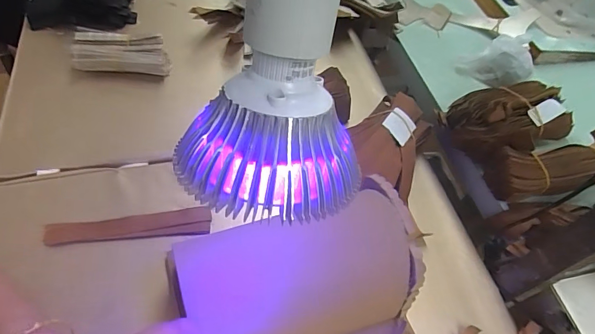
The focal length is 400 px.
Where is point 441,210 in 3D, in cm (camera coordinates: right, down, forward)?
(17.5, 5.2, 48.2)

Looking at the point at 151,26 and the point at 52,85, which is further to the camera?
the point at 151,26

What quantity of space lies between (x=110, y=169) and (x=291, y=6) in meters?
0.395

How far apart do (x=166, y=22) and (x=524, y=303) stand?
2.078 ft

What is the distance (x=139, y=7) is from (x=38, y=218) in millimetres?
381

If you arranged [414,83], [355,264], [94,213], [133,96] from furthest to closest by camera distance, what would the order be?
[414,83]
[133,96]
[94,213]
[355,264]

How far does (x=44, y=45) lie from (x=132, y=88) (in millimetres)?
142

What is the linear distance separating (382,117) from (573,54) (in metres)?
0.384

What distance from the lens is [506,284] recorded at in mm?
426

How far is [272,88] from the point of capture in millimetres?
166

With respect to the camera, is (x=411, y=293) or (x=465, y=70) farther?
(x=465, y=70)

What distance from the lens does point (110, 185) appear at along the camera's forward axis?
1.504 ft

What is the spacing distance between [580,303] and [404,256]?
0.709 feet

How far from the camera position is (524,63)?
53.2cm

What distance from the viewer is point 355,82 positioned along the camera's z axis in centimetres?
58.2

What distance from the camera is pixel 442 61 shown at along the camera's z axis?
61.8 cm

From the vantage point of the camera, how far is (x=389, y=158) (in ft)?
1.500

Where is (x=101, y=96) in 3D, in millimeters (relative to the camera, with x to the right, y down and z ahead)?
(-273, -99, 554)

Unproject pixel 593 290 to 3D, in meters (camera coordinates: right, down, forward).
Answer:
(0.310, 0.129, 0.416)

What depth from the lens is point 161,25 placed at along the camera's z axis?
0.624 metres

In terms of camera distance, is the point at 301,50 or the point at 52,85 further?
the point at 52,85

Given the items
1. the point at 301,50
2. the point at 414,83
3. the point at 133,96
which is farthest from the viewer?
the point at 414,83

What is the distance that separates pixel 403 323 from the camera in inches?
15.09
